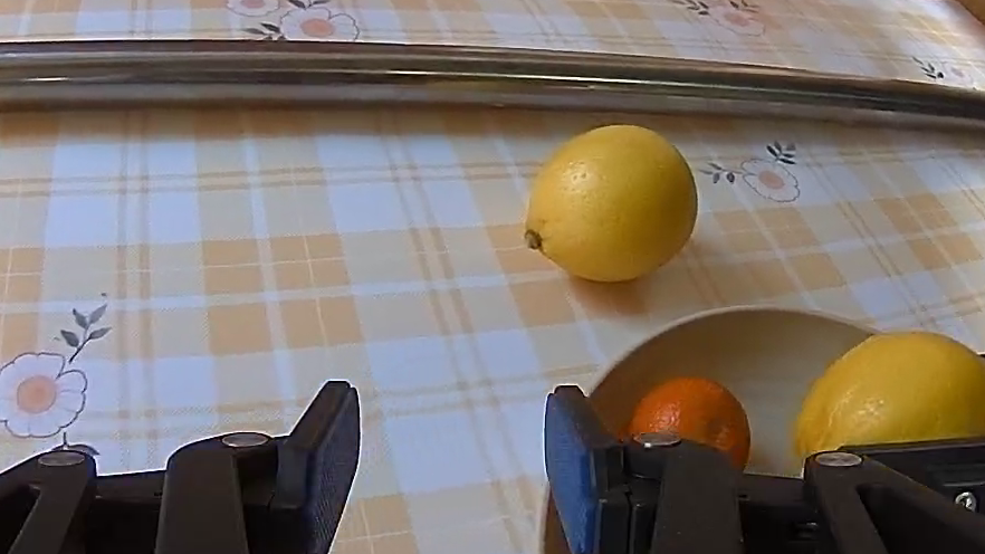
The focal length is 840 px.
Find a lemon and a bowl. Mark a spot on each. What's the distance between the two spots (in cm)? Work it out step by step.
Lemon: pixel (614, 202), depth ≈ 27.7 cm
Bowl: pixel (763, 354), depth ≈ 27.1 cm
Gap in the image plane ≈ 7.4 cm
Depth gap = 27.7 - 27.1 = 0.6 cm
Straight-line distance = √(gap in the image plane² + depth gap²) = √(7.4² + 0.6²) = 7.4 cm
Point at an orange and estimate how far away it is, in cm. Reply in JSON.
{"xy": [700, 409], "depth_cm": 22.8}
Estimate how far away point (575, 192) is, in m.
0.28
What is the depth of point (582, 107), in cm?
37.4
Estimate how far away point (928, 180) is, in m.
0.41
